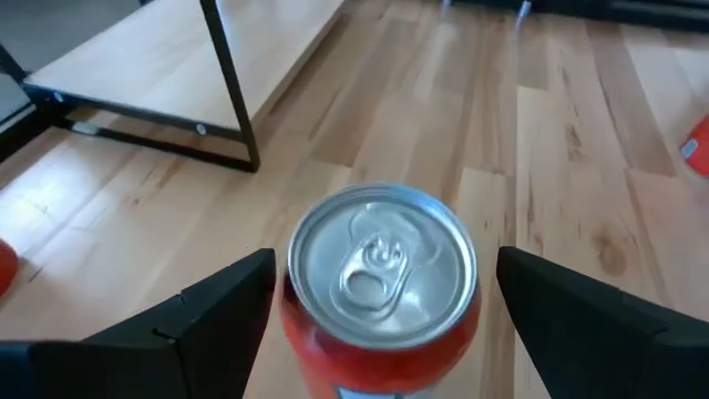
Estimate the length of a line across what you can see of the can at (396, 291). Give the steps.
Physical span ~ 5.4 cm
Opposite edges: (283, 291), (478, 291)
Apparent span = 478 - 283 = 195 px
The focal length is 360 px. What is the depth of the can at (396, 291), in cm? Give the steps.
Depth = focal length * physical span / apparent span = 360 * 5.4 / 195 = 10.0 cm
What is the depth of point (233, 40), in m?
0.339
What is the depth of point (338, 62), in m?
0.406
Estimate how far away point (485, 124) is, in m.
0.341
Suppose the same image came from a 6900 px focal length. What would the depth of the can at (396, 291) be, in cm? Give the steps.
Depth = focal length * physical span / apparent span = 6900 * 5.4 / 195 = 191.1 cm
